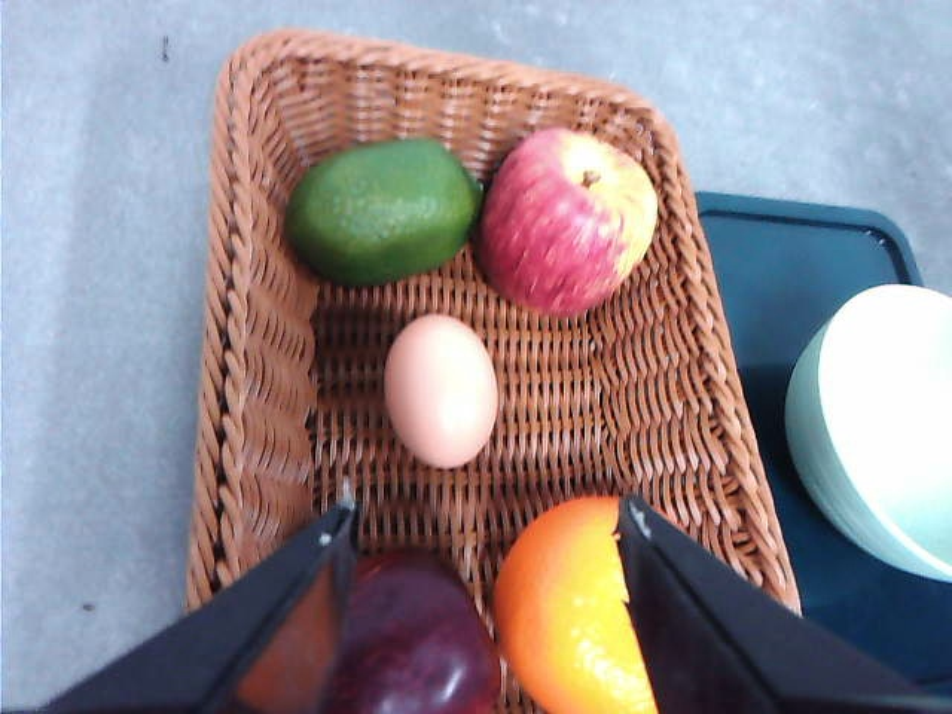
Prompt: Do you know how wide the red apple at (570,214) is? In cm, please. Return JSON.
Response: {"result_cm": 6.8}

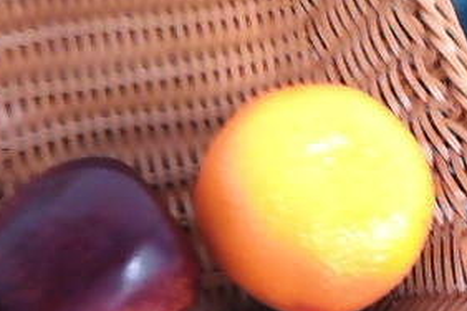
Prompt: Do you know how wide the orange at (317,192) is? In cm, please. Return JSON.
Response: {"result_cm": 7.4}

